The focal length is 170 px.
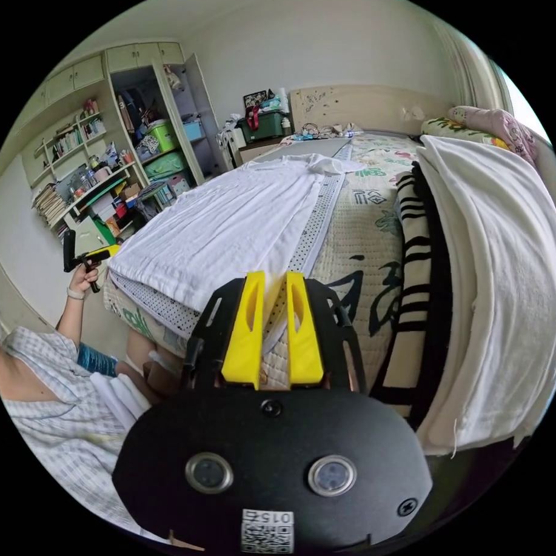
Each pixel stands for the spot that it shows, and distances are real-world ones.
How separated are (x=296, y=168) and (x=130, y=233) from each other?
312.4cm

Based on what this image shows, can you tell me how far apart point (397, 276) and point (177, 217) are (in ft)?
2.209

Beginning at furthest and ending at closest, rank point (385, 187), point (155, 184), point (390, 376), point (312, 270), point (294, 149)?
1. point (155, 184)
2. point (294, 149)
3. point (385, 187)
4. point (312, 270)
5. point (390, 376)

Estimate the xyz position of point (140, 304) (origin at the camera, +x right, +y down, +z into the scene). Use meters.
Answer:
(-0.337, 0.066, 0.341)

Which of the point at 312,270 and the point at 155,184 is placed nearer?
the point at 312,270

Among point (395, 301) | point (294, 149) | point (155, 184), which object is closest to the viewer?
point (395, 301)

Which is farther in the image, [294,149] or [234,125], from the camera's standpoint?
[234,125]

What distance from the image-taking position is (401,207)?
268mm

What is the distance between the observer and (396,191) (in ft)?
1.297

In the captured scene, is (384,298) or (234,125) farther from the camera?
(234,125)

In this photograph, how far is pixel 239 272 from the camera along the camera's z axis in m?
0.274

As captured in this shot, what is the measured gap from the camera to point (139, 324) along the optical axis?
432 millimetres

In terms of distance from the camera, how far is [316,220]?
0.356m

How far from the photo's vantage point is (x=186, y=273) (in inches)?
12.21

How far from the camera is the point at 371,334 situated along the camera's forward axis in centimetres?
19.8

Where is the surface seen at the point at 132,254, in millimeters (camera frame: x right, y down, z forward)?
(-469, -75, 434)

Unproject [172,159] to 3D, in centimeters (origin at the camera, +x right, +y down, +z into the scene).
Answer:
(-182.1, -206.8, 224.0)

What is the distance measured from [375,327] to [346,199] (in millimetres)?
354

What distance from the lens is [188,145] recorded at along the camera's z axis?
7.468 ft

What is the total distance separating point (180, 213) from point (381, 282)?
0.681 metres

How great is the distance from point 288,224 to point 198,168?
132.42 inches

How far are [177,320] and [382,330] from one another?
0.337 metres

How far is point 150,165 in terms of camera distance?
1983 mm
